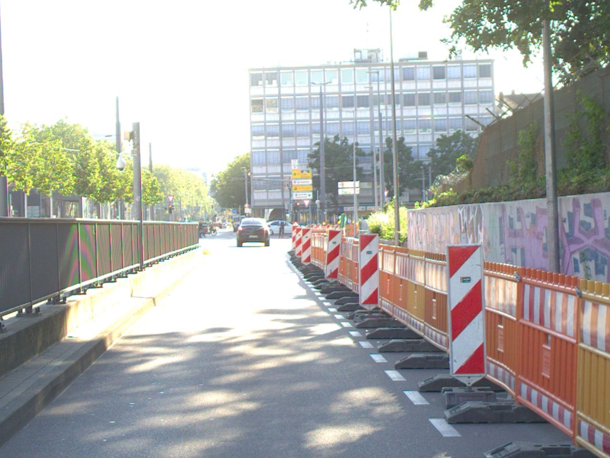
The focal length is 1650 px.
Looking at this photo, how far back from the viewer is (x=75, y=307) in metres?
18.5

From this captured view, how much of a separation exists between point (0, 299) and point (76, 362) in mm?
1563

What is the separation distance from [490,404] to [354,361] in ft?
16.1

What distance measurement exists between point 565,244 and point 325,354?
7323 mm

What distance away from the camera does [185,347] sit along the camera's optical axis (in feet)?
63.8

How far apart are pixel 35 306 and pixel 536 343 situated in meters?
6.11

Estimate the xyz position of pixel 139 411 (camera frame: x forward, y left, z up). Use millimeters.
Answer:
(12957, 1304, -1424)

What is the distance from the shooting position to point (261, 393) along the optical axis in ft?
46.6

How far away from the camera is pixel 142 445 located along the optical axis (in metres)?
11.0

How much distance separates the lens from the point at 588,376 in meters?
9.98

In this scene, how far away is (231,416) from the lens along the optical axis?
12.6 m

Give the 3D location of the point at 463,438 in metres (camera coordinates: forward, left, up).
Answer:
(11.29, -1.08, -1.42)

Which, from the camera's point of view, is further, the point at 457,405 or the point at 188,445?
the point at 457,405

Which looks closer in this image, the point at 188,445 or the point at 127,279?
the point at 188,445

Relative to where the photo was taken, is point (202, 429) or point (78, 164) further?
point (78, 164)

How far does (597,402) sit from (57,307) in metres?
10.0

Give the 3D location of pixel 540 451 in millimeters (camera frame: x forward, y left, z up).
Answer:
(9853, -1403, -1317)

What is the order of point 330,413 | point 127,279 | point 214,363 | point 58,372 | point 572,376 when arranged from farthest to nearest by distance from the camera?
point 127,279 → point 214,363 → point 58,372 → point 330,413 → point 572,376

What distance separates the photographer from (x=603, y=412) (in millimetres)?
9530

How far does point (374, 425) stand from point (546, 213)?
15288mm

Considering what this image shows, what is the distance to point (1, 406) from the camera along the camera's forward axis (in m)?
11.9

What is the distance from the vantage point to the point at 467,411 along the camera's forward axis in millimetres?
12416

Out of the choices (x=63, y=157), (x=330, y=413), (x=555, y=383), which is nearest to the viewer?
(x=555, y=383)
